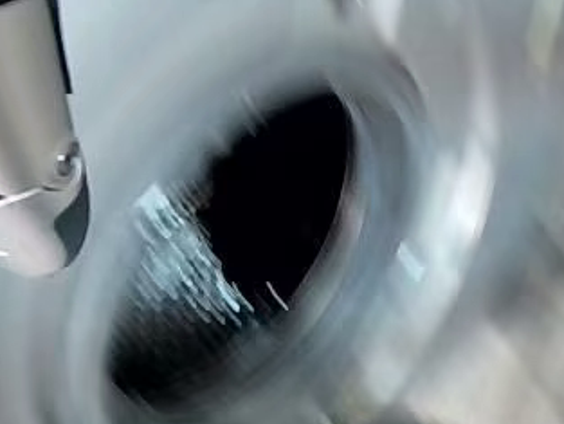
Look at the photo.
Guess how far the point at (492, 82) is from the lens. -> 436 mm.
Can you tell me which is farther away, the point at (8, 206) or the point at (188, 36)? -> The point at (188, 36).
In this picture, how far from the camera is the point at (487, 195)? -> 493 mm.
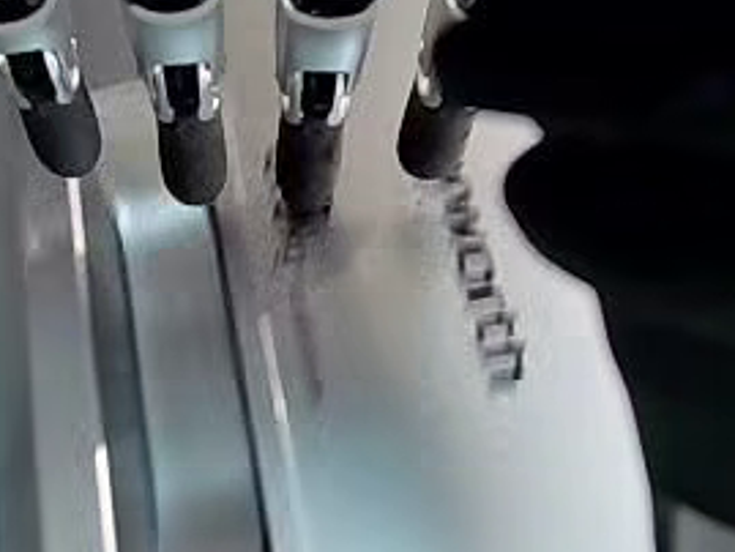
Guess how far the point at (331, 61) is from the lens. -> 135 mm.
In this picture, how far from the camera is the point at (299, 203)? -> 181 mm.
